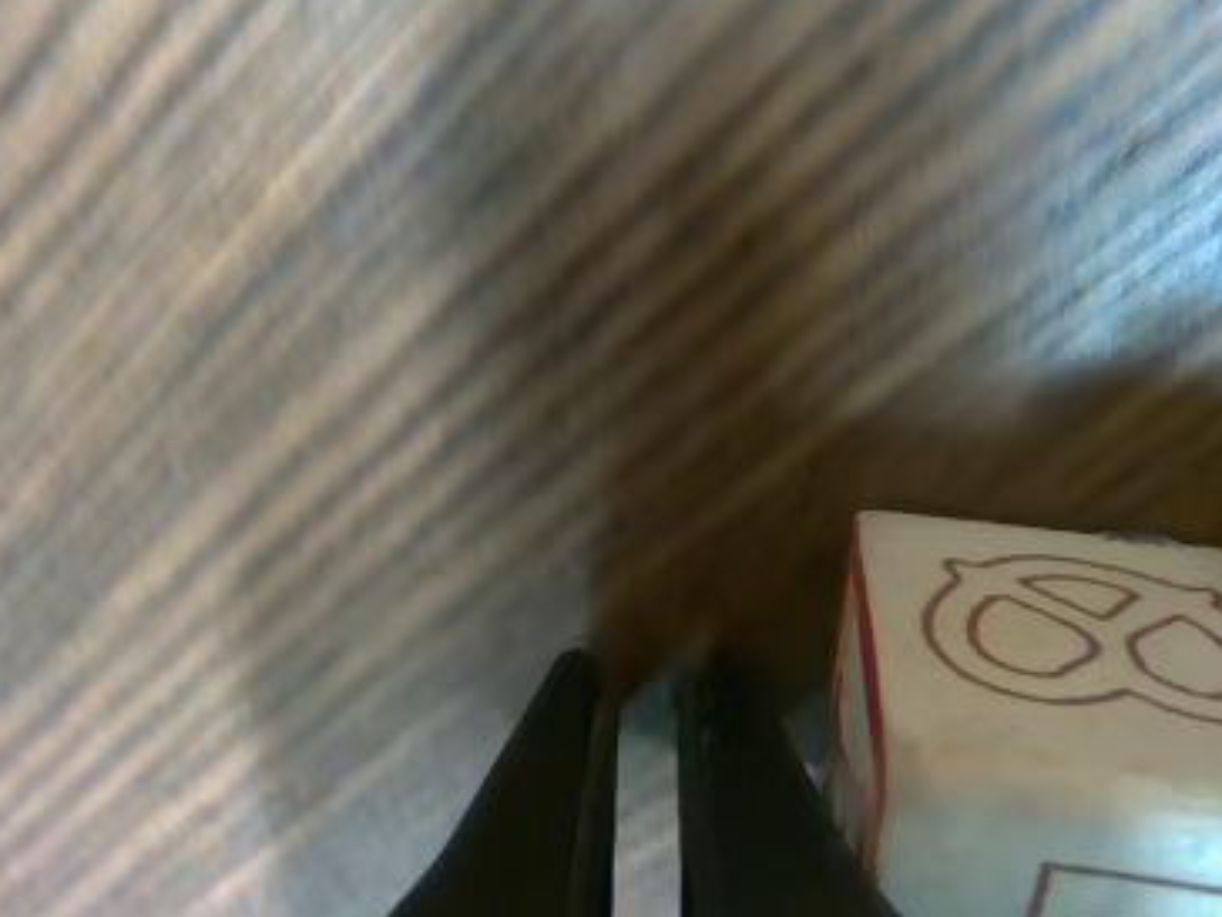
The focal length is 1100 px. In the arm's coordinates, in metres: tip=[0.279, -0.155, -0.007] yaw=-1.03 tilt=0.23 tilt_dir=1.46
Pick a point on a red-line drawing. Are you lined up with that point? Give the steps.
Red-line drawing: at (1116, 606)
Where the gripper would land: (633, 688)
Error right in the image ≈ 0.035 m
Error up in the image ≈ 0.022 m
Image right, in the arm's axes = (cos(yaw), sin(yaw)) = (cos(-1.03), sin(-1.03)) = (0.515, -0.857)
Image up, in the arm's axes = (-sin(yaw), cos(yaw)) = (0.857, 0.515)
Move = error right · image right + error up · image up = 0.035 · (0.515, -0.857) + 0.022 · (0.857, 0.515) = (0.037, -0.019) m
Target = tip + move = (0.279, -0.155) + (0.037, -0.019) = (0.316, -0.174) m
Distance to move = √(0.037² + (-0.019)²) = 0.042 m
Lined up (within 0.02 m)? 0.042 ≥ 0.02, so no
